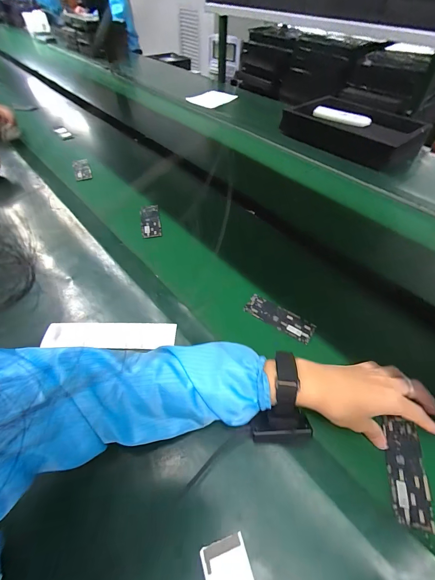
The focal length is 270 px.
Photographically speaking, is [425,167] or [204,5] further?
[204,5]

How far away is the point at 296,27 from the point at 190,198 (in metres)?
0.916

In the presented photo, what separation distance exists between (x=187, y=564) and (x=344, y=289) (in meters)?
0.562

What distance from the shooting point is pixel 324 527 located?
300 mm

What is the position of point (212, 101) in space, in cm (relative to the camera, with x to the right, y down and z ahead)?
(-2.2, -88.0, 127.4)

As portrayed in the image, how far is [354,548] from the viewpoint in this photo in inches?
11.39

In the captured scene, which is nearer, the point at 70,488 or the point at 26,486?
the point at 26,486

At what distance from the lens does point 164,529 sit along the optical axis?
299 mm

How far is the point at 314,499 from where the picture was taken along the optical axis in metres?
0.315

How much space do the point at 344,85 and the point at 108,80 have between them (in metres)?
1.076

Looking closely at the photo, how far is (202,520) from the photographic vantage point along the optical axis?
0.993 feet

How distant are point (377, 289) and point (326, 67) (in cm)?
108.0

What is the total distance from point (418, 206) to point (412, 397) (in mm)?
573

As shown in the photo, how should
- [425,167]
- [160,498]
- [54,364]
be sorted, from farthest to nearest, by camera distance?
[425,167], [160,498], [54,364]

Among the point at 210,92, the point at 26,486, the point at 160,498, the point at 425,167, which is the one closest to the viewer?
the point at 26,486

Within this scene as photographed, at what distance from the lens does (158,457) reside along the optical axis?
343mm

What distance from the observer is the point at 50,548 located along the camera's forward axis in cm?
28.6

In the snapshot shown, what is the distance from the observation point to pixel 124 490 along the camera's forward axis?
322 millimetres

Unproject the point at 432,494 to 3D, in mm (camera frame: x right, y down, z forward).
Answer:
(257, 245, 326)

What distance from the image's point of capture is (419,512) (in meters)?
0.310

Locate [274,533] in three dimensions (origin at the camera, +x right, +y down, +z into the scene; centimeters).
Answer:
(6.2, 26.6, 29.7)

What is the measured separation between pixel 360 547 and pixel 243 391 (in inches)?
7.91

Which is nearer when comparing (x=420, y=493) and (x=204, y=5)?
(x=420, y=493)
